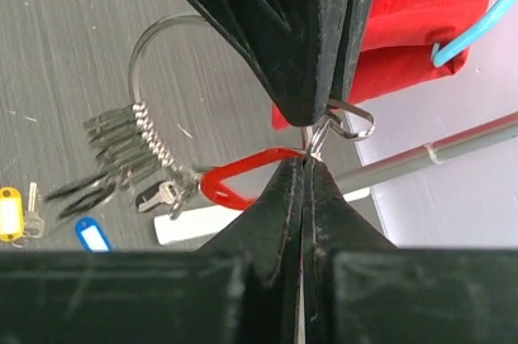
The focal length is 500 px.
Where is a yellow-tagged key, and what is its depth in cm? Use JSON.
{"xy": [8, 204], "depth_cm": 43.8}
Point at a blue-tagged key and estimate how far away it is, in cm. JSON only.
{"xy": [93, 238], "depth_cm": 47.9}
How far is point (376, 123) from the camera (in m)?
0.845
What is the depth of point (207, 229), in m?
0.556
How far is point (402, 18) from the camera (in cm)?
40.8
